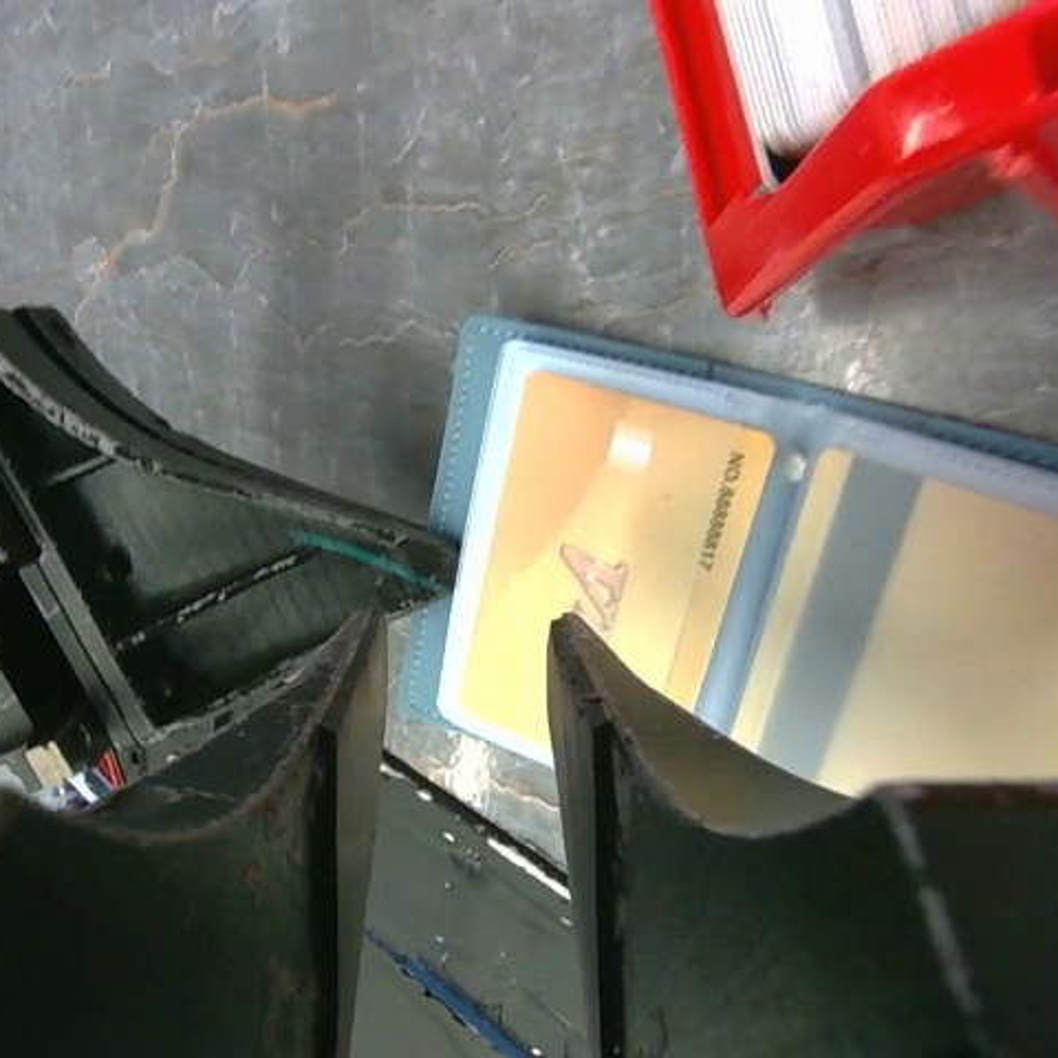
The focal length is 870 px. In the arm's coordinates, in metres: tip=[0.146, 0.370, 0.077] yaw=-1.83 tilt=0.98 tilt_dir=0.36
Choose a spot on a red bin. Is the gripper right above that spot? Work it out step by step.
Red bin: pixel (812, 210)
Going straight down, the gripper lands at: (616, 587)
Gap right in the image ≈ 0.057 m
Gap up in the image ≈ 0.063 m
Image right, in the arm's axes = (cos(yaw), sin(yaw)) = (cos(-1.83), sin(-1.83)) = (-0.256, -0.967)
Image up, in the arm's axes = (-sin(yaw), cos(yaw)) = (0.967, -0.256)
Move = gap right * image right + gap up * image up = 0.057 * (-0.256, -0.967) + 0.063 * (0.967, -0.256) = (0.046, -0.071) m
Goal = tip + move = (0.146, 0.370) + (0.046, -0.071) = (0.192, 0.299) m
Length of the move = sqrt(0.046^2 + (-0.071)^2) = 0.085 m
Lined up (within 0.02 m)? 0.085 >= 0.02, so no
